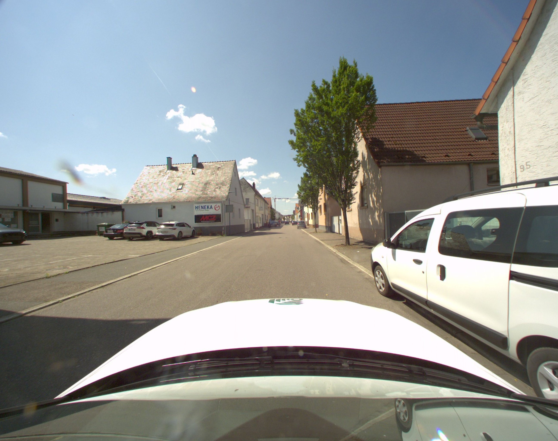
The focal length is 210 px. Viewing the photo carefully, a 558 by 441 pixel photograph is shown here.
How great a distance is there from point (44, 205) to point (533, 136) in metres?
35.2

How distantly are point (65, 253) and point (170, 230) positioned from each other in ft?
23.4

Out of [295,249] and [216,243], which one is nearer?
[295,249]

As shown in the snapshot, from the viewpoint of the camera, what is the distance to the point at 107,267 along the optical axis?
7444 millimetres

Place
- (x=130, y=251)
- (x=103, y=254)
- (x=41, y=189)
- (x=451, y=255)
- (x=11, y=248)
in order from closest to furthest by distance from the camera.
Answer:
(x=451, y=255), (x=103, y=254), (x=130, y=251), (x=11, y=248), (x=41, y=189)

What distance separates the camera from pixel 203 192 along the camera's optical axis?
24.1 m

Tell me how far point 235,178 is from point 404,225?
25650 mm

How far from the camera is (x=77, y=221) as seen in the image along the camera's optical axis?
2397 cm

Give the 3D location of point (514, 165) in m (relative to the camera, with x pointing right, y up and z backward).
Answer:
(5.03, 1.15, -4.53)

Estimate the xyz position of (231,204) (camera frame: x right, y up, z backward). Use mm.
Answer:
(-6131, 1705, -24746)

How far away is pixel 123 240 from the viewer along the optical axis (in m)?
18.5

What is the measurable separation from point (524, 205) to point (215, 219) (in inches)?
904

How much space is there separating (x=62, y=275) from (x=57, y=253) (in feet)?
22.8

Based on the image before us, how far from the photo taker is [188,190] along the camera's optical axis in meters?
24.5

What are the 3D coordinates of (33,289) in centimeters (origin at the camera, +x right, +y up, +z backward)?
(-603, -167, -504)

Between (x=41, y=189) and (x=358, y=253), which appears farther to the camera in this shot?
(x=41, y=189)

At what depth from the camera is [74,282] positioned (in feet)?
18.5

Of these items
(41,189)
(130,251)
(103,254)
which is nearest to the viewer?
(103,254)

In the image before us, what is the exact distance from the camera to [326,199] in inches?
971

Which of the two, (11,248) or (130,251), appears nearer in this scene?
(130,251)

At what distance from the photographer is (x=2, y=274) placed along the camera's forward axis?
652 centimetres

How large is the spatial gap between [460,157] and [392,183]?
12.5ft

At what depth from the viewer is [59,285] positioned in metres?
5.37
